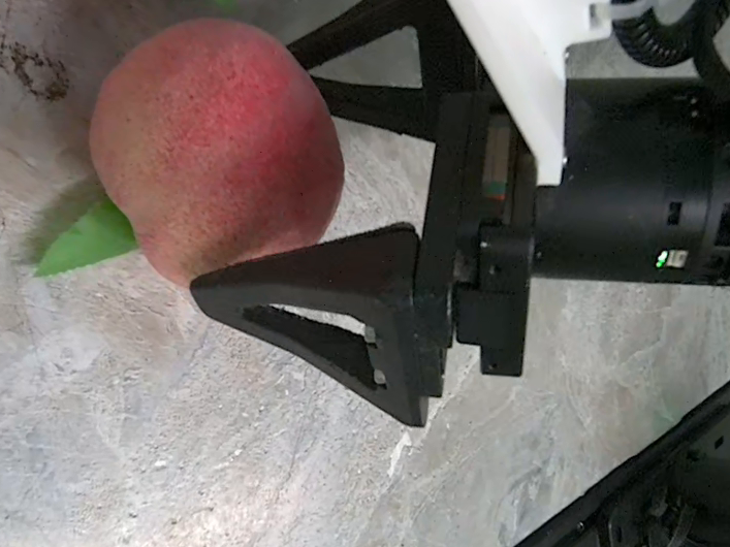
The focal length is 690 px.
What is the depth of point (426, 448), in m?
0.352
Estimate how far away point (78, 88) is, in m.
0.242
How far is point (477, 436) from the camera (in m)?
0.378
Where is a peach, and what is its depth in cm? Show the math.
Pixel: (217, 157)
Endpoints: (101, 181), (326, 107)
Span in the image = √((326 − 101)² + (181 − 107)²) = 237 px
True span ≈ 7.5 cm
Depth = focal length × true span ÷ span in the image = 690 × 7.5 ÷ 237 = 21.8 cm
